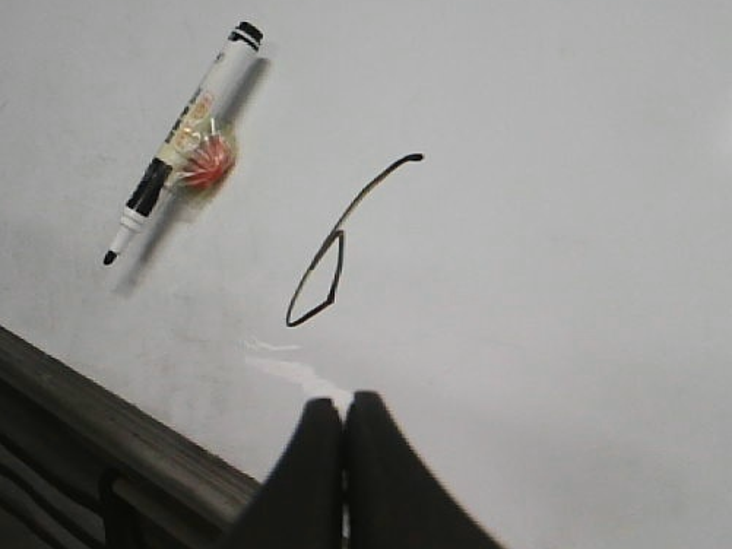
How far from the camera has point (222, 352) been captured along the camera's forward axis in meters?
0.325

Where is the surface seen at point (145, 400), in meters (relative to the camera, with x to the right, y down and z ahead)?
(-0.105, 0.060, 0.340)

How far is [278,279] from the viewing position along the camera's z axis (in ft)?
1.054

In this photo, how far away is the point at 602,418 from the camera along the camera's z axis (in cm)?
23.8

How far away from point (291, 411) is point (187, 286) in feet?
0.301

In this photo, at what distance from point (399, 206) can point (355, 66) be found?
81 mm

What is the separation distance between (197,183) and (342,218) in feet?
0.291

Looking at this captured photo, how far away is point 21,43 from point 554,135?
40.8cm

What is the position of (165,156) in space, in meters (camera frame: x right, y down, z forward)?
(-0.098, -0.058, 0.348)

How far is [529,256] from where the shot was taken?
264 mm

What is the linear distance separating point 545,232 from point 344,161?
0.102 meters

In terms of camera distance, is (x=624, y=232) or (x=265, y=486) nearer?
(x=265, y=486)

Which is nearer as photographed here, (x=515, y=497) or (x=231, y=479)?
(x=515, y=497)

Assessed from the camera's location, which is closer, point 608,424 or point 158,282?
point 608,424

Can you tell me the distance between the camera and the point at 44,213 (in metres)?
0.430

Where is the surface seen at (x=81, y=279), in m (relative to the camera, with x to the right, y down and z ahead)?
(-0.158, 0.003, 0.393)

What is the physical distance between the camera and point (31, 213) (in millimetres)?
437

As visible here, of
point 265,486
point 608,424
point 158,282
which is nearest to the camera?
point 265,486

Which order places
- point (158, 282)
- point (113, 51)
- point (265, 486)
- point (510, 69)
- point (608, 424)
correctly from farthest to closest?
point (113, 51) > point (158, 282) > point (510, 69) > point (608, 424) > point (265, 486)

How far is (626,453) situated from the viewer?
233 mm

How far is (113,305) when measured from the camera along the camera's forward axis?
373 mm

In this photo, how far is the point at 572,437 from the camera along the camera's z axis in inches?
9.49

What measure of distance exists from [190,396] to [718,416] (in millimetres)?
214
